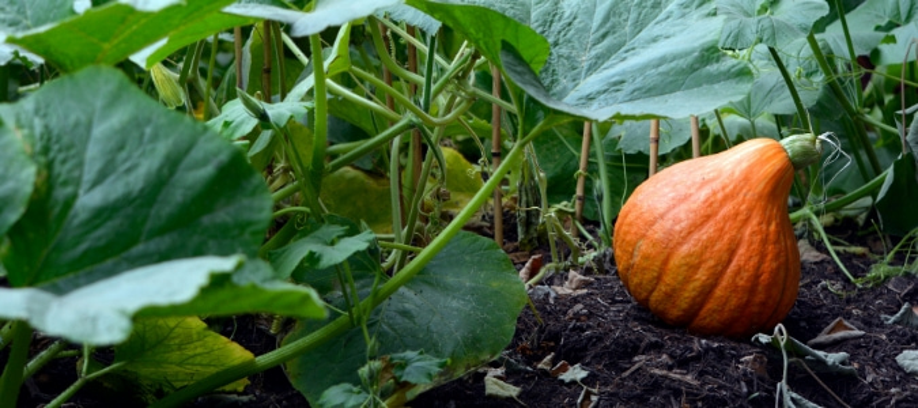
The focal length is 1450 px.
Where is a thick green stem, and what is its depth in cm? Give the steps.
Pixel: (318, 114)
Edge pixels: (317, 34), (317, 193)
Span in pixels = 193 - 34 = 159 px
Actual span ~ 15.2 cm
Distance = focal length * actual span / span in pixels = 1450 * 15.2 / 159 = 138.6 cm
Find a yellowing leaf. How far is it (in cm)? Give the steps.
Pixel: (178, 352)
Edge pixels: (114, 350), (253, 358)
Span in pixels = sqrt((253 - 114)**2 + (358 - 350)**2) = 139 px
Actual span ~ 13.4 cm
Distance = focal length * actual span / span in pixels = 1450 * 13.4 / 139 = 139.8 cm
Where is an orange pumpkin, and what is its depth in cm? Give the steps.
Pixel: (717, 238)
Edge pixels: (654, 312), (801, 135)
Span in pixels = sqrt((801 - 654)**2 + (312 - 135)**2) = 230 px
Actual span ~ 26.8 cm
Distance = focal length * actual span / span in pixels = 1450 * 26.8 / 230 = 169.0 cm
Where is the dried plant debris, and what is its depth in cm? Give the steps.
Pixel: (807, 355)
Edge pixels: (752, 337), (856, 370)
Span in pixels = sqrt((856 - 752)**2 + (370 - 337)**2) = 109 px
Actual span ~ 11.9 cm
Distance = focal length * actual span / span in pixels = 1450 * 11.9 / 109 = 158.3 cm
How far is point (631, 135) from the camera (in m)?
2.200
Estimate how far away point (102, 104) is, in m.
1.131
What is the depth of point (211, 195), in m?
1.134
